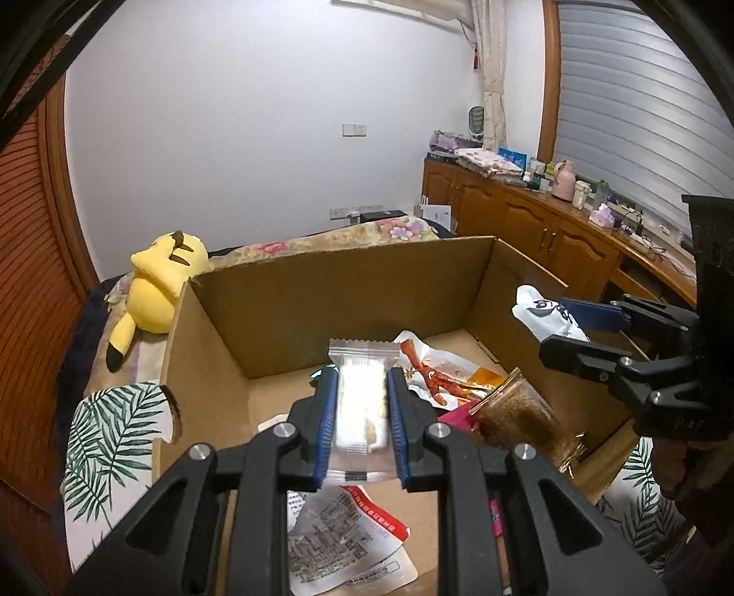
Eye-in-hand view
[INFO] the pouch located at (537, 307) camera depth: 13.6 centimetres
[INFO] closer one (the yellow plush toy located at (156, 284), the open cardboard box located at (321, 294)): The open cardboard box
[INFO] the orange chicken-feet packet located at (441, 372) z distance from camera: 26.5 centimetres
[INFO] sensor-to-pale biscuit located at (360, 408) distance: 10.9 centimetres
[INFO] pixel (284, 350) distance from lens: 25.6 centimetres
